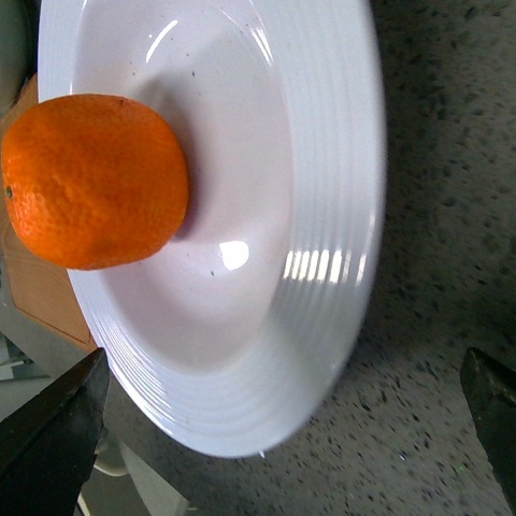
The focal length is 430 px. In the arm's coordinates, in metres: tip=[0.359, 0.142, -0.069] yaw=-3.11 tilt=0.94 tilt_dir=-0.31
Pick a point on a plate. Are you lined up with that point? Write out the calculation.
Plate: pixel (227, 332)
Spot straight below the gripper: (307, 347)
Offset right in the picture ≈ -0.059 m
Offset up in the picture ≈ -0.022 m (measured in the arm's xy plane; from this camera angle, the point appears above the landing spot)
Picture right, in the arm's axes = (cos(yaw), sin(yaw)) = (cos(-3.11), sin(-3.11)) = (-1.000, -0.032)
Picture up, in the arm's axes = (-sin(yaw), cos(yaw)) = (0.032, -1.000)
Move = offset right × picture right + offset up × picture up = -0.059 × (-1.000, -0.032) + (-0.022) × (0.032, -1.000) = (0.058, 0.024) m
New position = tip + move = (0.359, 0.142) + (0.058, 0.024) = (0.417, 0.166) m
Length of the move = √(0.058² + 0.024²) = 0.063 m
Lined up (within 0.02 m)? 0.063 ≥ 0.02, so no
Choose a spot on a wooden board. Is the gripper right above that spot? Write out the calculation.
Wooden board: pixel (39, 284)
Spot straight below the gripper: (307, 347)
Offset right in the picture ≈ -0.388 m
Offset up in the picture ≈ -0.089 m (measured in the arm's xy plane; from this camera angle, the point appears above the landing spot)
Picture right, in the arm's axes = (cos(yaw), sin(yaw)) = (cos(-3.11), sin(-3.11)) = (-1.000, -0.032)
Picture up, in the arm's axes = (-sin(yaw), cos(yaw)) = (0.032, -1.000)
Move = offset right × picture right + offset up × picture up = -0.388 × (-1.000, -0.032) + (-0.089) × (0.032, -1.000) = (0.385, 0.101) m
New position = tip + move = (0.359, 0.142) + (0.385, 0.101) = (0.744, 0.243) m
Length of the move = √(0.385² + 0.101²) = 0.398 m
Lined up (within 0.02 m)? 0.398 ≥ 0.02, so no
